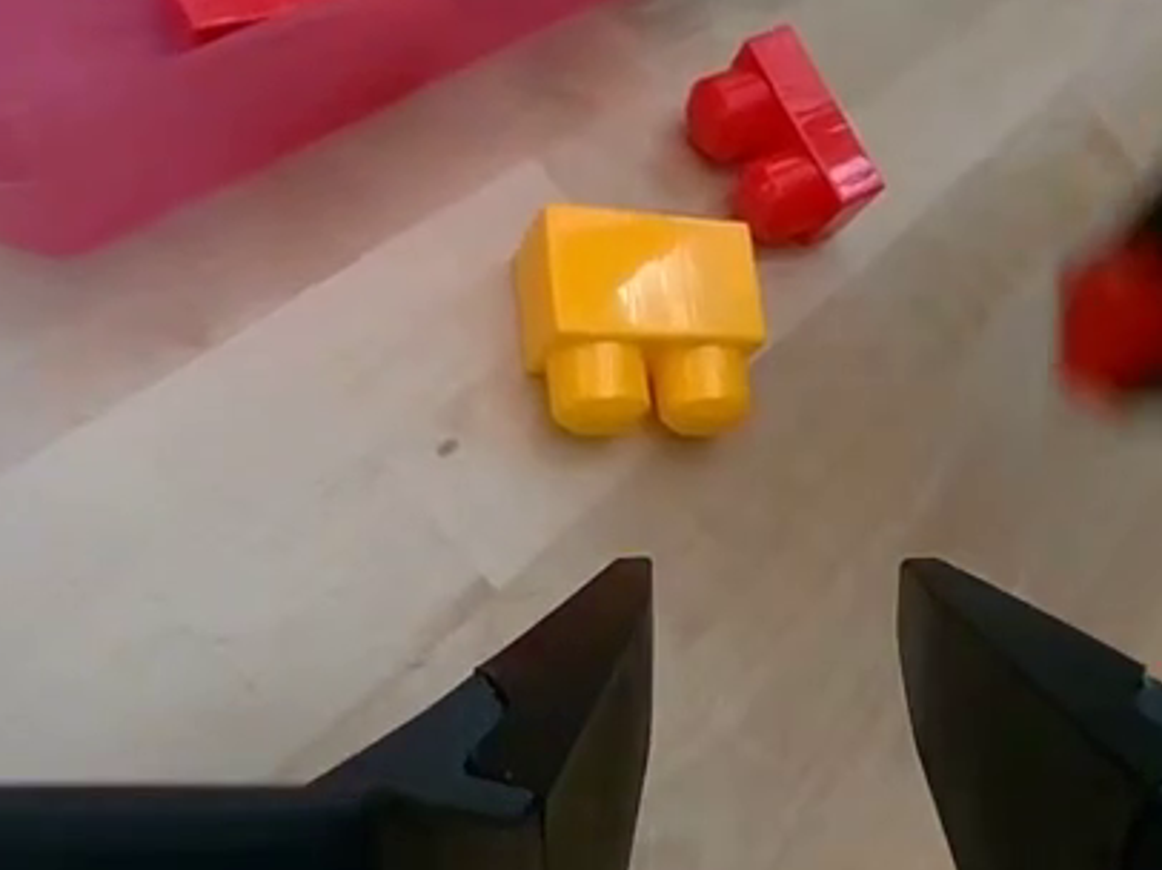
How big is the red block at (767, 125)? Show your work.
Physical size ≈ 6.3 cm
Edges: (732, 67), (832, 234)
Size in the image = √((832 - 732)² + (234 - 67)²) = 195 px
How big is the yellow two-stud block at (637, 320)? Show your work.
Physical size ≈ 6.9 cm
Edges: (522, 320), (762, 320)
Size in the image = 762 - 522 = 240 px
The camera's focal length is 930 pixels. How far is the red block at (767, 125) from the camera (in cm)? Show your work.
Depth = focal length · physical size / size in the image = 930 · 6.3 / 195 = 30.0 cm
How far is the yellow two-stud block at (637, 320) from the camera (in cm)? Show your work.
Depth = focal length · physical size / size in the image = 930 · 6.9 / 240 = 26.7 cm
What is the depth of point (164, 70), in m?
0.18
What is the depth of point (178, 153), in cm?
21.3
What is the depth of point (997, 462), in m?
0.34
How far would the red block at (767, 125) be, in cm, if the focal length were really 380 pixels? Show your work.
Depth = focal length · physical size / size in the image = 380 · 6.3 / 195 = 12.3 cm
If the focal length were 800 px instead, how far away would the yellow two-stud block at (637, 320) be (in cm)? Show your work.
Depth = focal length · physical size / size in the image = 800 · 6.9 / 240 = 23.0 cm
